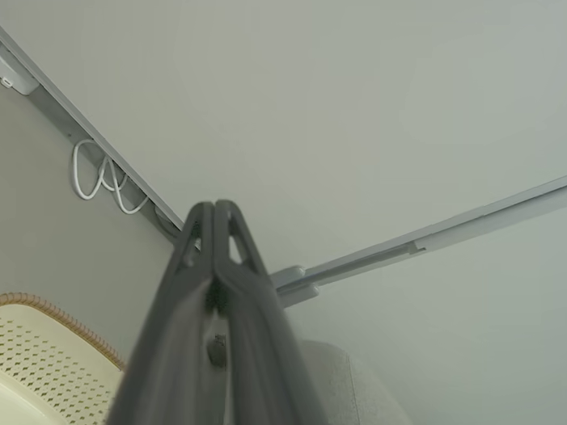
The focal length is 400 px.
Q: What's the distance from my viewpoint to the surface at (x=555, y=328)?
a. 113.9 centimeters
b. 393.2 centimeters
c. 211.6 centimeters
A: a.
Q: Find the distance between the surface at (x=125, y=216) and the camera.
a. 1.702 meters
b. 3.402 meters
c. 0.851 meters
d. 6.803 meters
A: c.
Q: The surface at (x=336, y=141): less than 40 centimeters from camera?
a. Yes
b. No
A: b.
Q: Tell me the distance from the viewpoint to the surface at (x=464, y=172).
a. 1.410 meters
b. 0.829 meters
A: b.
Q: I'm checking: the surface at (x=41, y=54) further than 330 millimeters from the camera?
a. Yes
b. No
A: a.
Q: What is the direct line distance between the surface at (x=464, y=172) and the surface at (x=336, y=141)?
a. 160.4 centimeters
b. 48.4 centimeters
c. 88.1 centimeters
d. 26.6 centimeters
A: d.
